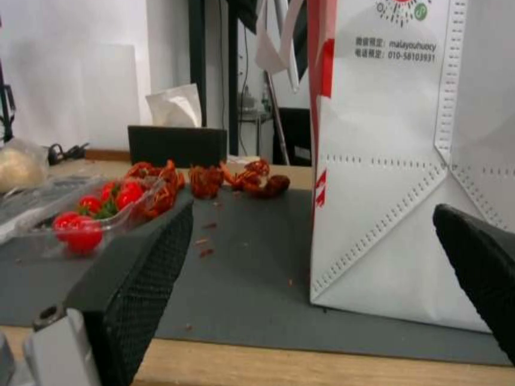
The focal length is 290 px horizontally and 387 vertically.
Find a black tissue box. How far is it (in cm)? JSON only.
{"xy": [190, 146], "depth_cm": 74.2}
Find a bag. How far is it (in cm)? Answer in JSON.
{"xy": [425, 122], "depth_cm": 21.5}
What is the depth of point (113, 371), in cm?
7.2
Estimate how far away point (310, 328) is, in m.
0.232
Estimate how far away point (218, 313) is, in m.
0.246
